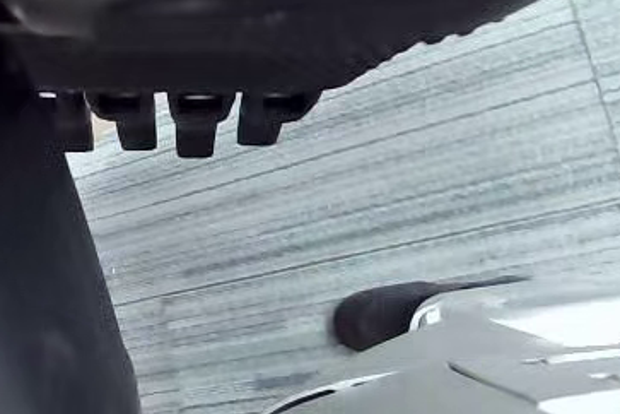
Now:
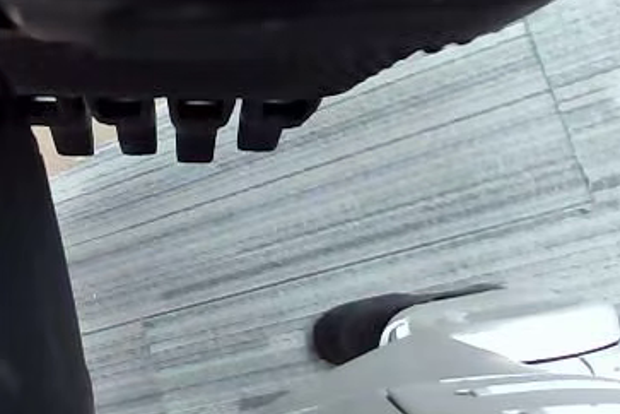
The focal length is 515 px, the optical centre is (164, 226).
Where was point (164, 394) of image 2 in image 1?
[180, 371]
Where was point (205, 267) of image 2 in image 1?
[227, 247]
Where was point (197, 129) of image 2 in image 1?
on the gripper
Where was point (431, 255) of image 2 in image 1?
[459, 244]
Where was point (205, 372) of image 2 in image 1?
[222, 351]
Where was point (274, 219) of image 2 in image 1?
[299, 202]
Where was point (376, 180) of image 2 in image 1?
[407, 166]
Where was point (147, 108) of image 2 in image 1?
on the gripper
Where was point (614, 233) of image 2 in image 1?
out of view
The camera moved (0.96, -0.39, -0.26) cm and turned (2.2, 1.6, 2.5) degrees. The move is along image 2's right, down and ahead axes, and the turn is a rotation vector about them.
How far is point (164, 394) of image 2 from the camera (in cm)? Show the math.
Match in image 1: (180, 371)
Lens distortion: small
Without the rotation = (180, 371) rotated by (-2.2, -1.6, -2.5) degrees = (173, 392)
Parallax in x = 173 − 164 = 9 px, too small to triangulate
Depth by eye ≈ 62.3 cm
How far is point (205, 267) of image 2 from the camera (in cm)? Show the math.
Match in image 1: (227, 247)
Lens distortion: small
Without the rotation = (227, 247) rotated by (-2.2, -1.6, -2.5) degrees = (214, 264)
Parallax in x = 214 − 205 = 9 px, too small to triangulate
Depth by eye ≈ 62.0 cm
